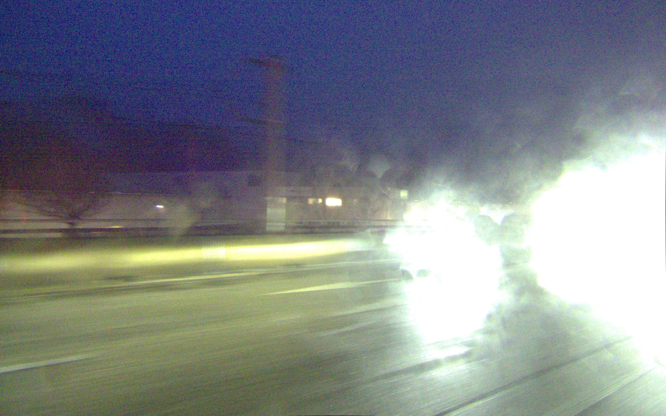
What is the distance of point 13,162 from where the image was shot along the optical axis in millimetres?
25310

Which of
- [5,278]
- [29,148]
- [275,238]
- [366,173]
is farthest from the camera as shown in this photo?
[366,173]

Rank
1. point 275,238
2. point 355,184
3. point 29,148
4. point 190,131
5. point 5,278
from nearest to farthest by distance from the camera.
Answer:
point 5,278, point 275,238, point 190,131, point 29,148, point 355,184

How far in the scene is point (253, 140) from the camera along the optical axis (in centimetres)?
841

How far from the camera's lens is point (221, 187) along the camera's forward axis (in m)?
73.8

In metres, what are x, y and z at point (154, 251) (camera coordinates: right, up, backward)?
(-3.61, -0.78, -6.79)

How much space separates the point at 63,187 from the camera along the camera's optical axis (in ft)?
84.6

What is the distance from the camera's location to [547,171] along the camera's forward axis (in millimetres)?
43578

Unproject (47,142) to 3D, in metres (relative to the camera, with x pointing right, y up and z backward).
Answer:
(-21.29, 4.81, -25.25)

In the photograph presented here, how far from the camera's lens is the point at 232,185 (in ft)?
236

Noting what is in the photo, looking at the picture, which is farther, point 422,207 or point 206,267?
point 422,207

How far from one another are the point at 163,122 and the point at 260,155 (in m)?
4.34

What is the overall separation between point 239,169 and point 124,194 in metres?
22.5

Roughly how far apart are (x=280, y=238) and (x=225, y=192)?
68.5 metres

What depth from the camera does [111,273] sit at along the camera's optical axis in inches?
251

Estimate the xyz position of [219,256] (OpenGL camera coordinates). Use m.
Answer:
(-2.52, -0.97, -7.42)

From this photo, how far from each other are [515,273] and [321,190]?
53.3 m

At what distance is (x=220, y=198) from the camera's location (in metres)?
69.8

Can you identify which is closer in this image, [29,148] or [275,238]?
[275,238]

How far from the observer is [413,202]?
204 feet

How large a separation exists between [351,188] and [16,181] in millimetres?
41942

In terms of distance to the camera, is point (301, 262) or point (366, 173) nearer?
point (301, 262)

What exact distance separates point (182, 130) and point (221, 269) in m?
13.3
